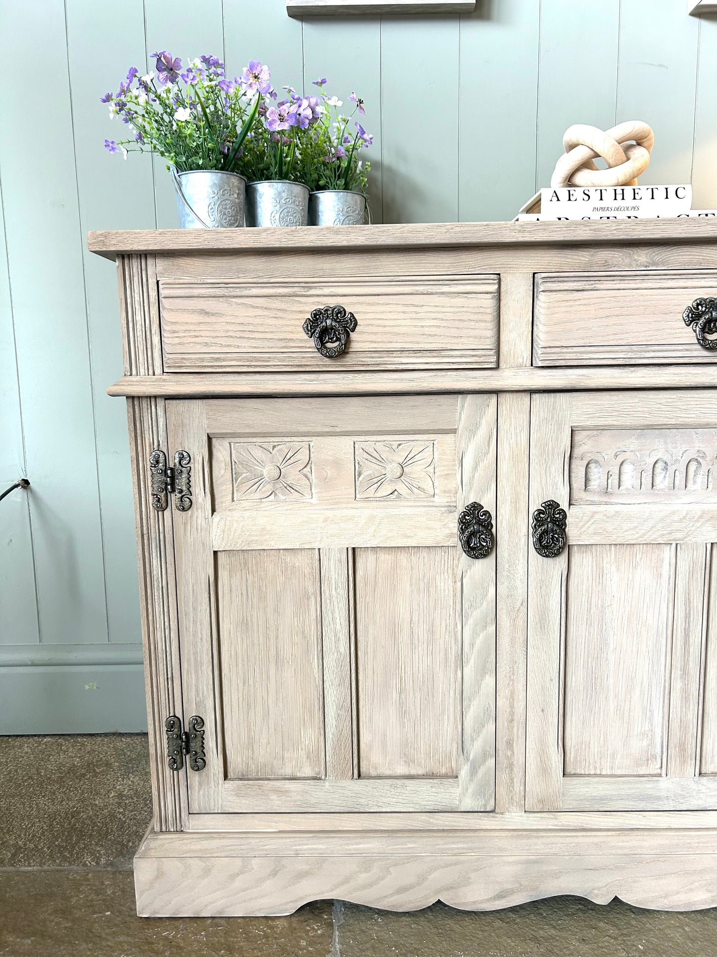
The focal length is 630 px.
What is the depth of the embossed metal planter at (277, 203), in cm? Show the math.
Endpoints: (246, 202), (308, 202)
Actual size ~ 10.7 cm
Apparent size = 308 - 246 = 62 px
Distance = focal length * actual size / apparent size = 630 * 10.7 / 62 = 108.7 cm
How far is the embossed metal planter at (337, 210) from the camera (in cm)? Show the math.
Endpoints: (308, 208), (365, 208)
Actual size ~ 10.8 cm
Apparent size = 365 - 308 = 57 px
Distance = focal length * actual size / apparent size = 630 * 10.8 / 57 = 119.4 cm
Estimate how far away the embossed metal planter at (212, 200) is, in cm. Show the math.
Endpoints: (176, 196), (245, 196)
Actual size ~ 11.3 cm
Apparent size = 245 - 176 = 69 px
Distance = focal length * actual size / apparent size = 630 * 11.3 / 69 = 103.2 cm
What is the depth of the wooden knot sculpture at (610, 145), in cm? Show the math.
Endpoints: (556, 162), (649, 160)
Actual size ~ 15.8 cm
Apparent size = sqrt((649 - 556)**2 + (162 - 160)**2) = 93 px
Distance = focal length * actual size / apparent size = 630 * 15.8 / 93 = 107.0 cm
